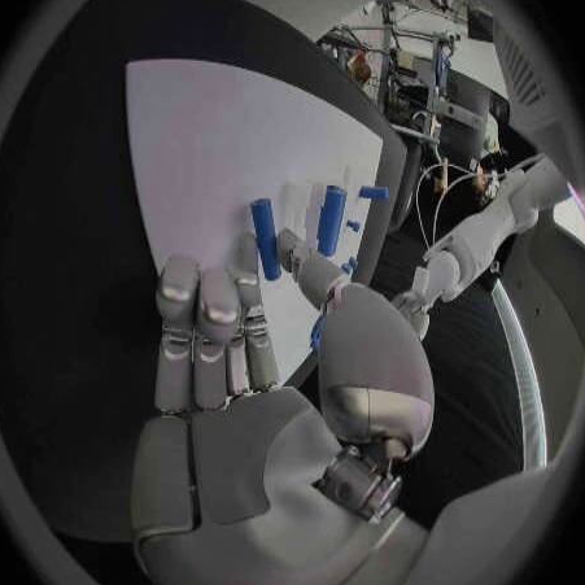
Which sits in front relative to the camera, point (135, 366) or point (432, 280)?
point (135, 366)
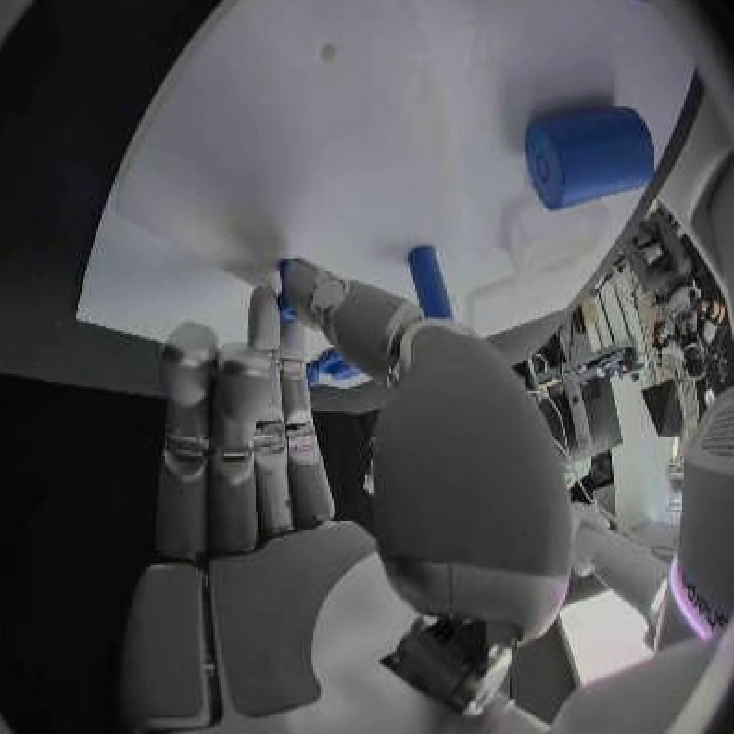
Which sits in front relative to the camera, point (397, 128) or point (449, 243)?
point (397, 128)
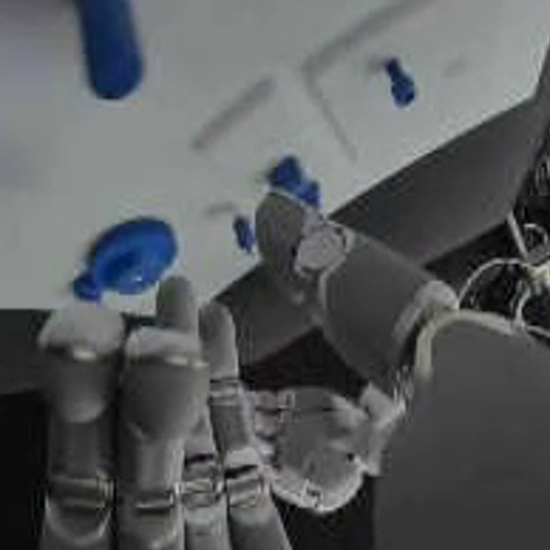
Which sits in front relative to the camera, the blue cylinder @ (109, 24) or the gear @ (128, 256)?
blue cylinder
